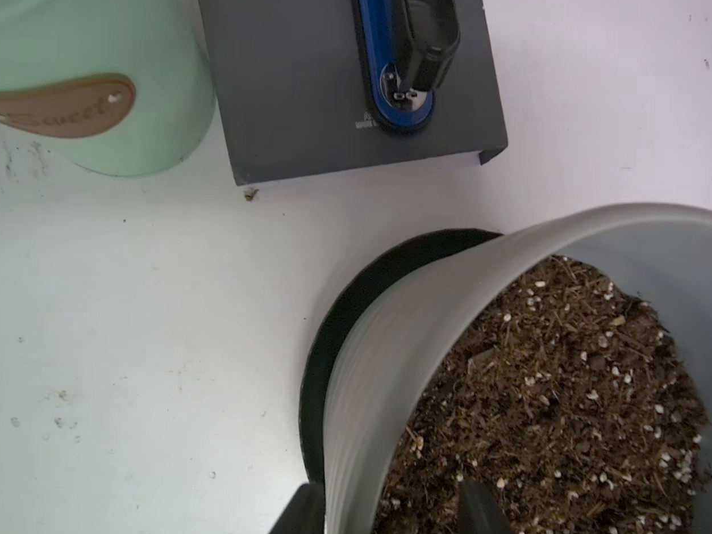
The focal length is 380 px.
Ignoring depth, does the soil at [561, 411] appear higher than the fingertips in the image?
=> Yes.
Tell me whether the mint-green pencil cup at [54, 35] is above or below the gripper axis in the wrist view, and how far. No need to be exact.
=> Approximately 10 cm up.
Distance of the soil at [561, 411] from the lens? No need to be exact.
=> Roughly 18 cm.
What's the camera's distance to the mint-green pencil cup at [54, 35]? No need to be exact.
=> Maybe 12 cm.
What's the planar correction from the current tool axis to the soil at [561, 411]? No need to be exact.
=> Move 8 cm right and 4 cm down.
